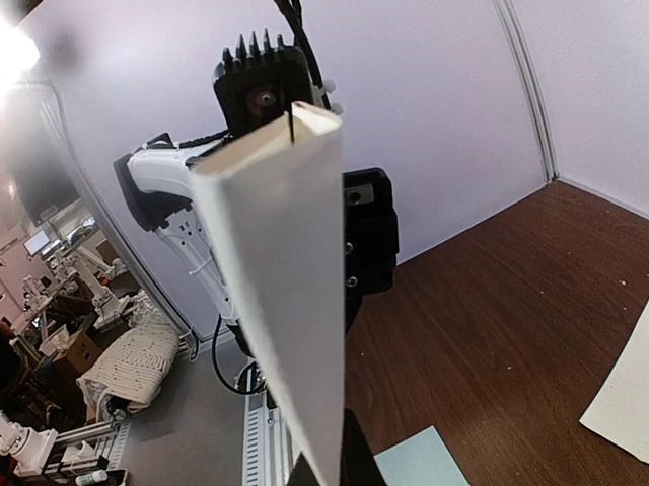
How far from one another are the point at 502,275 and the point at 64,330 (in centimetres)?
336.8

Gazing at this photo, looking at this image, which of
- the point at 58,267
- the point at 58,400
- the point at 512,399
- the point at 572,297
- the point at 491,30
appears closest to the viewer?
the point at 512,399

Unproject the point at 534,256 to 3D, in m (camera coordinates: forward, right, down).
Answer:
(0.553, 0.376, 0.029)

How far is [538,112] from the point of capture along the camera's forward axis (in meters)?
0.69

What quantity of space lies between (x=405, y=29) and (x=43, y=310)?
3.70 m

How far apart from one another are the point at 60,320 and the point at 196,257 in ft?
12.38

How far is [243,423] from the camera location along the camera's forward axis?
51.9 centimetres

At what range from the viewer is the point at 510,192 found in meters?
0.78

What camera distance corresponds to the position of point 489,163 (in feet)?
2.44

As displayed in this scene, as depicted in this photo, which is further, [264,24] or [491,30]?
[491,30]

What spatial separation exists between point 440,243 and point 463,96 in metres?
0.33

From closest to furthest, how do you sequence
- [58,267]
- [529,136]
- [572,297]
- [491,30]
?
[572,297]
[491,30]
[529,136]
[58,267]

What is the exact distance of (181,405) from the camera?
2.035 feet

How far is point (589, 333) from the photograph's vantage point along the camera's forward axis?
370 millimetres

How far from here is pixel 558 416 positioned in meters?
0.31

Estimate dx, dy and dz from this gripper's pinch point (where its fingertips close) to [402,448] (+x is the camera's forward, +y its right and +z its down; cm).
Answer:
(28.4, 9.1, 20.9)

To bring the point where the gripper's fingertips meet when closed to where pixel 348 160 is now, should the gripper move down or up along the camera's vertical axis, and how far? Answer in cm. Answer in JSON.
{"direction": "up", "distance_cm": 21.8}

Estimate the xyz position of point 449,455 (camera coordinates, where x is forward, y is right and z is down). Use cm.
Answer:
(33.9, 14.4, 25.7)

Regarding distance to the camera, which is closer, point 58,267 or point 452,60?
point 452,60

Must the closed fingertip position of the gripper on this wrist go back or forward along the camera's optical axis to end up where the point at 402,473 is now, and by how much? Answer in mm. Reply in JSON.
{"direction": "forward", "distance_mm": 252}

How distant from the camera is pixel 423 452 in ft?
1.17

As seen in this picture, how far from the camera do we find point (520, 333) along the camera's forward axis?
0.44m

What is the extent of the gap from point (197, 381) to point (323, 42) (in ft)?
2.47

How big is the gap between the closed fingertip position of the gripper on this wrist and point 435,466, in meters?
0.34

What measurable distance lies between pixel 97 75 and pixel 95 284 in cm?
90.8

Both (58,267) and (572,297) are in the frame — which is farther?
(58,267)

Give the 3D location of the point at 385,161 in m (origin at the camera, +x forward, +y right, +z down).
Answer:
(0.704, 0.119, -0.166)
